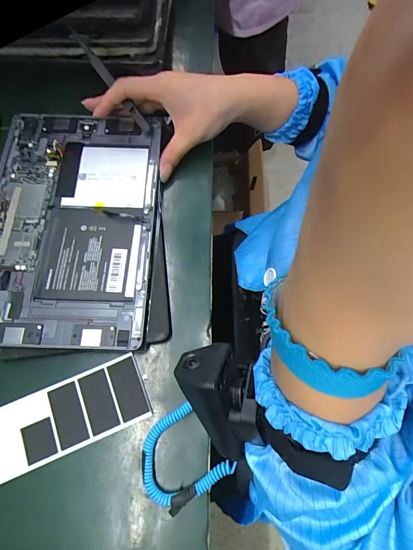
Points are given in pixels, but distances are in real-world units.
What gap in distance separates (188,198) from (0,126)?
23.3 cm

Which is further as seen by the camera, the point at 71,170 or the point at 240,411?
the point at 71,170

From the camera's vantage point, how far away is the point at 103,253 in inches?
12.05

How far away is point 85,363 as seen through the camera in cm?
28.6

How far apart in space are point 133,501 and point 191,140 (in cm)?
33.9

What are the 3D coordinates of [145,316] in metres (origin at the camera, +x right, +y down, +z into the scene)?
(-0.055, 0.037, 0.290)

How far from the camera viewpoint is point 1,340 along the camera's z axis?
0.276 meters

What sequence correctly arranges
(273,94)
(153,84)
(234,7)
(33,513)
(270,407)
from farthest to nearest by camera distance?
1. (234,7)
2. (273,94)
3. (153,84)
4. (33,513)
5. (270,407)

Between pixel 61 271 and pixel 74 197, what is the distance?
79 mm

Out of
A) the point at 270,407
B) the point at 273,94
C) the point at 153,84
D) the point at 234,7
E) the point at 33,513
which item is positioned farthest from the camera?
the point at 234,7

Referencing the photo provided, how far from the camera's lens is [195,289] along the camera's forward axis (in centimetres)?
31.2

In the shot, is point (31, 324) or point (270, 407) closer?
point (270, 407)

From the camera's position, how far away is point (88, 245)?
0.307 m

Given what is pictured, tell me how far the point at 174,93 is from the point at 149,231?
0.138 m

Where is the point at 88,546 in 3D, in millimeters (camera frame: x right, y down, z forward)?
(-90, 207, 245)

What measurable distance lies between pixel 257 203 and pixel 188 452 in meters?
1.023

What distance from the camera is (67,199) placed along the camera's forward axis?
32.2 cm

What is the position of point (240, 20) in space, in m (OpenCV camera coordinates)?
(0.075, -0.559, 0.703)

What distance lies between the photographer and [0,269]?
0.976 ft

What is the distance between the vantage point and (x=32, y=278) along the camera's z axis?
0.974ft

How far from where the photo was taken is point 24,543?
0.244 m

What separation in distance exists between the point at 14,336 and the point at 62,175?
0.166 m

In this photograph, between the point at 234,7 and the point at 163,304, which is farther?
the point at 234,7
